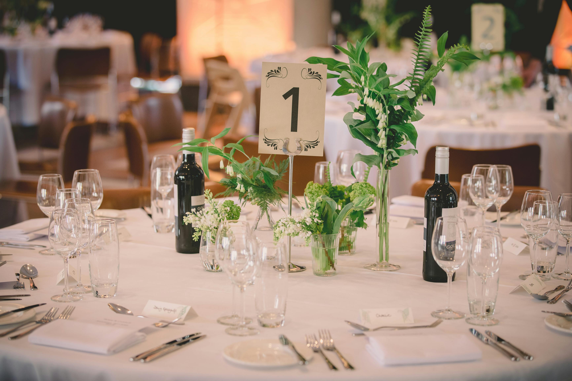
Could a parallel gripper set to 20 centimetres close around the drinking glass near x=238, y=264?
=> yes
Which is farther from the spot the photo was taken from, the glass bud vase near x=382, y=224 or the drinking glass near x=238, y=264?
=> glass bud vase
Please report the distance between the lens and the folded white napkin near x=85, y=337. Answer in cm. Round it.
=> 157
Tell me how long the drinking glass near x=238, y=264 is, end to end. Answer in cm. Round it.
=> 22
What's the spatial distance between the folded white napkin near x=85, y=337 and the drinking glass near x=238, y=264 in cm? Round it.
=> 31
